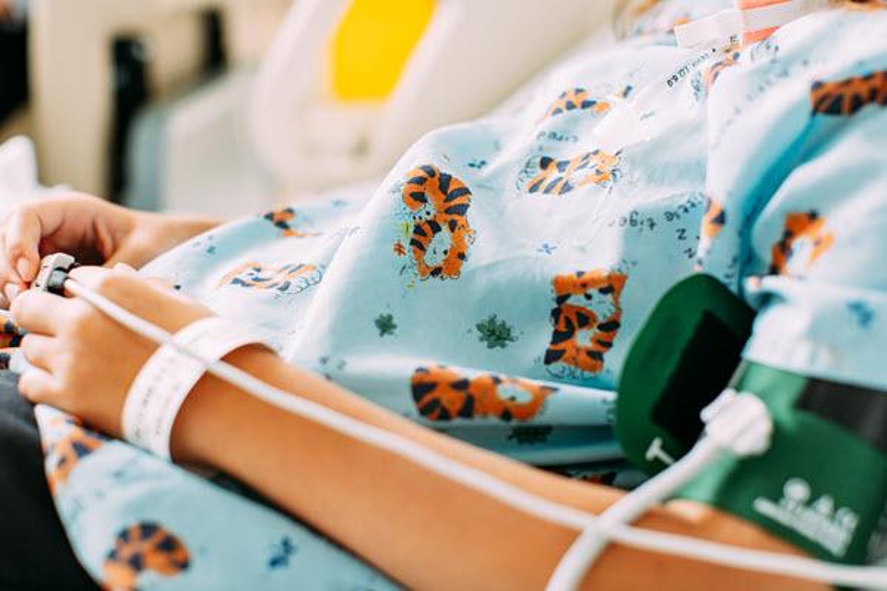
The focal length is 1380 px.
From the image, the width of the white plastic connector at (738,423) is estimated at 2.4 cm.
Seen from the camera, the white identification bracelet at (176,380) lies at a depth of 49.9 cm.
